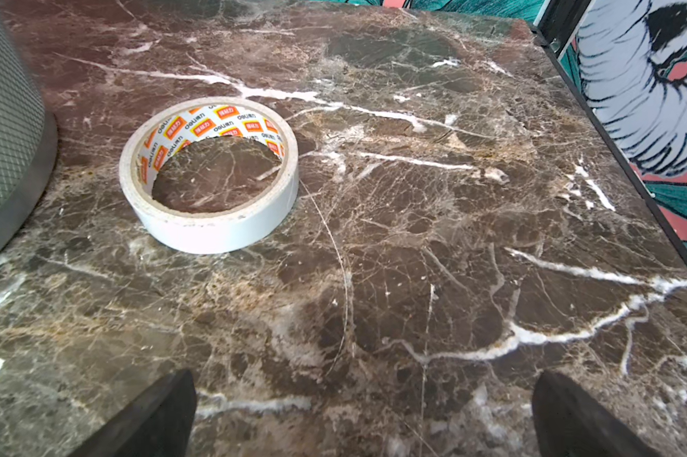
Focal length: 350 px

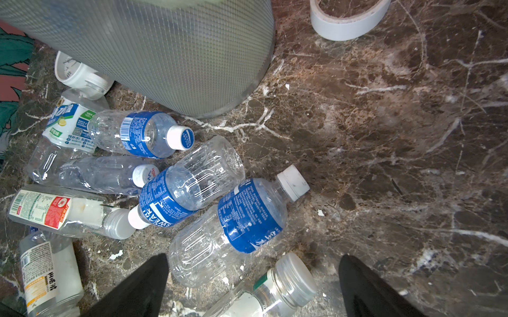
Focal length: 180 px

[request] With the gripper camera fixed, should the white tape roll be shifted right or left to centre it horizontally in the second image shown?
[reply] left
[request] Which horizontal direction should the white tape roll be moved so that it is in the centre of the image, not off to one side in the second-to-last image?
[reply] right
